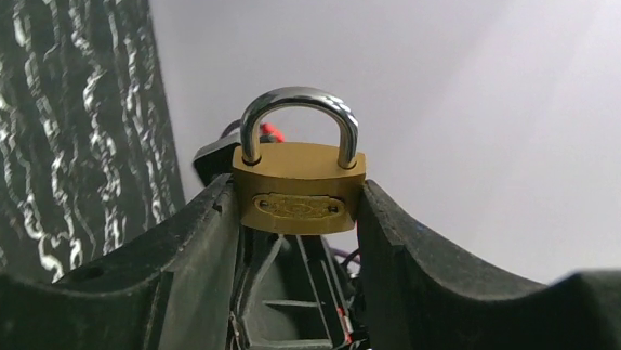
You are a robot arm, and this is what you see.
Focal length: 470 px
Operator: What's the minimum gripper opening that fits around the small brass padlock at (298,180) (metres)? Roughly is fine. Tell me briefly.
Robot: About 0.04m across.
